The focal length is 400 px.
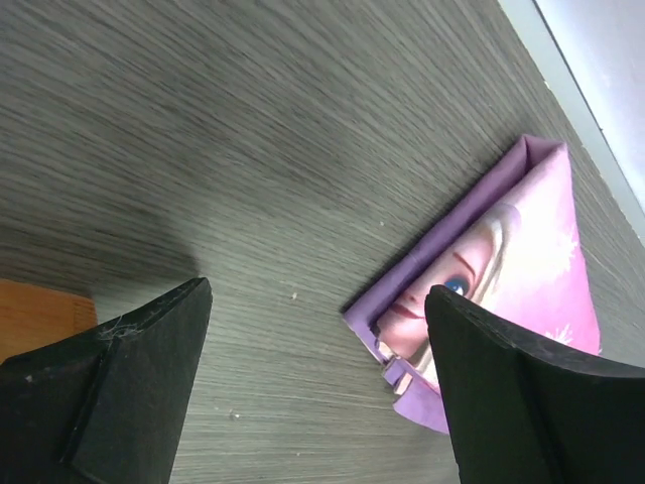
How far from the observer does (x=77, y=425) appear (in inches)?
2.66

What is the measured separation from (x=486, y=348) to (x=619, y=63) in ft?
0.643

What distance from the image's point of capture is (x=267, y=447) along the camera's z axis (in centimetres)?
22.5

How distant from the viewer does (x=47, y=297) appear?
0.125 m

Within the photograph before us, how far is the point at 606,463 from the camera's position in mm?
61

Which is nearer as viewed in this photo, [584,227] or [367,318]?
[367,318]

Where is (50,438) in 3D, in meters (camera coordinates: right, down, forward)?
(-0.044, 0.031, 0.063)

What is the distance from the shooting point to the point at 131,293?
0.144 meters

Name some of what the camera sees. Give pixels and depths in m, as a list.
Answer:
- pink pouch (544, 253): 0.223 m

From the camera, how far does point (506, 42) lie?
17.8cm

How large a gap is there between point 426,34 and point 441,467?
0.370 meters

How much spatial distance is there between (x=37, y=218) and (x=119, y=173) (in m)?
0.027

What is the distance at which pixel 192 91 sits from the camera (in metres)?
0.124

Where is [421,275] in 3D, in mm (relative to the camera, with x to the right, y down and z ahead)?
(50, 16, 200)

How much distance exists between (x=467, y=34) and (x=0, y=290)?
194 millimetres

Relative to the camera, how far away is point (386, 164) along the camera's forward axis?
6.92 inches

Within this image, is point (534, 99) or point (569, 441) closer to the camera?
point (569, 441)

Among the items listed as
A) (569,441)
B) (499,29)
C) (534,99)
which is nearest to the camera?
(569,441)
